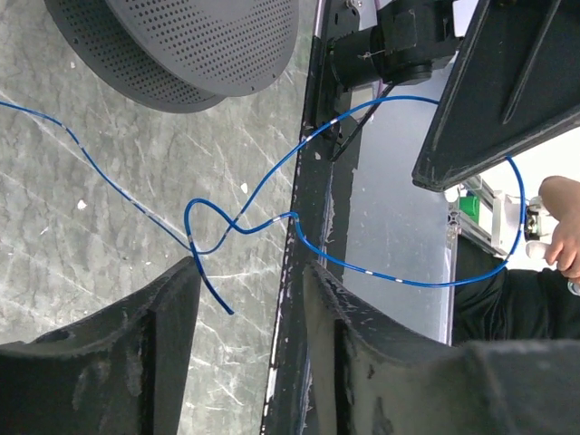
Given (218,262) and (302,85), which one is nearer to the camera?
(218,262)

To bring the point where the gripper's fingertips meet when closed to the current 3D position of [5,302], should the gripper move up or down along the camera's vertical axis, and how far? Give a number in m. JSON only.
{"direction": "down", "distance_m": 0.034}

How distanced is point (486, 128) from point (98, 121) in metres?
0.251

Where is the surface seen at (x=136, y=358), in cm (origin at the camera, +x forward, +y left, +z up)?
(7.6, 3.1, -2.8)

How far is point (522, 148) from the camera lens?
15.3cm

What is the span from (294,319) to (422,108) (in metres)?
0.501

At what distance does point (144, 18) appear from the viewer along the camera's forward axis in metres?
0.235

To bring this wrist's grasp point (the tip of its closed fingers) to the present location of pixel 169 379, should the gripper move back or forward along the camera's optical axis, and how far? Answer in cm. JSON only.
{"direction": "back", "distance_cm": 4.5}

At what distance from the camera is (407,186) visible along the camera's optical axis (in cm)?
68.2

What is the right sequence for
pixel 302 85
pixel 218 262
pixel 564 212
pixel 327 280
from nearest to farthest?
pixel 327 280, pixel 218 262, pixel 302 85, pixel 564 212

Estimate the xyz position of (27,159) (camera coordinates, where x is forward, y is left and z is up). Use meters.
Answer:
(0.241, 0.169, 0.038)

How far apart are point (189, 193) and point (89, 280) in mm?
111

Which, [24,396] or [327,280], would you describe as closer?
[24,396]

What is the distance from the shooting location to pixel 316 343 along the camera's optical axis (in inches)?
4.19

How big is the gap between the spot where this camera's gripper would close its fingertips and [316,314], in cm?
4.9

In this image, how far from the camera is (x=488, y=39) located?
0.499 ft

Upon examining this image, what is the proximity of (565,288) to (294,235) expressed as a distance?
37.17 inches

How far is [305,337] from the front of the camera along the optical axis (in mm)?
461

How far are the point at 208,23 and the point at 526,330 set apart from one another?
1.103m

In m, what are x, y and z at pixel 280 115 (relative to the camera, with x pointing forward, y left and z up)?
(0.434, 0.011, 0.113)

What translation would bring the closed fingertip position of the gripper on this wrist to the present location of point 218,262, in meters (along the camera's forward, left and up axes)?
(0.214, 0.052, -0.023)

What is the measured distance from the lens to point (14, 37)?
9.31 inches

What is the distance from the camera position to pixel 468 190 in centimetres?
90.3

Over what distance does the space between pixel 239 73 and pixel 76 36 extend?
11.7cm

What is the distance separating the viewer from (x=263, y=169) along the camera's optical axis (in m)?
0.411

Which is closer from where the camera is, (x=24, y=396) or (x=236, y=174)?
(x=24, y=396)

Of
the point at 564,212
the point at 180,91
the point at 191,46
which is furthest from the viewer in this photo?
the point at 564,212
